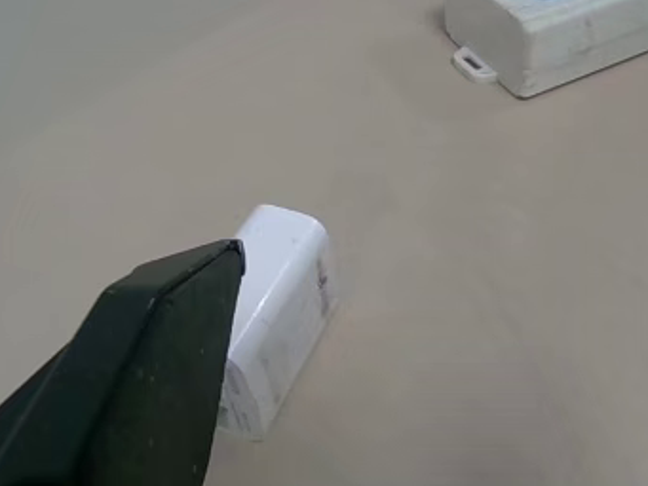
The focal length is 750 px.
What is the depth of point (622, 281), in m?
0.217
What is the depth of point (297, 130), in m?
0.267
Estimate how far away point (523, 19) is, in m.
0.253
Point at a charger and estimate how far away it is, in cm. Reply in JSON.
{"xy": [278, 317], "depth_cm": 17.6}
